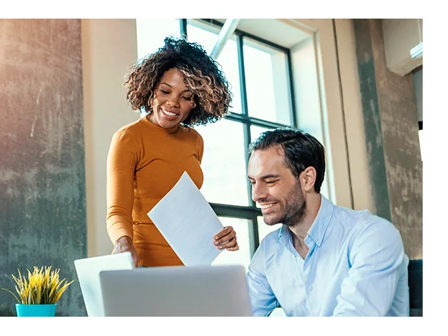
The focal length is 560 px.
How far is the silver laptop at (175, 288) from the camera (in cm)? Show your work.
Edges: (100, 290), (248, 290)
Physical size ≈ 24.8 cm
Size in the image = 248 - 100 = 148 px
Depth = focal length · physical size / size in the image = 560 · 24.8 / 148 = 93.8 cm
